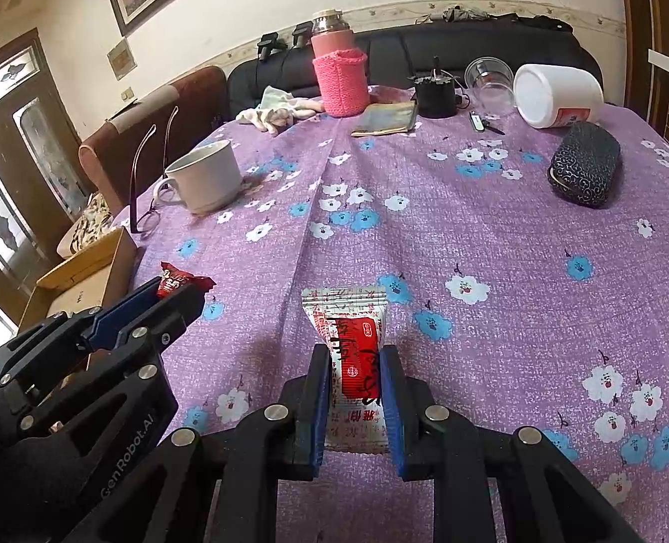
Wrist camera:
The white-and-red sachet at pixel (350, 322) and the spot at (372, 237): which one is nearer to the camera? the white-and-red sachet at pixel (350, 322)
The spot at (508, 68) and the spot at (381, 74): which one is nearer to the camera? the spot at (508, 68)
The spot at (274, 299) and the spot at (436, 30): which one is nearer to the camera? the spot at (274, 299)
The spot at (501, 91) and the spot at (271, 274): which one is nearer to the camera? the spot at (271, 274)
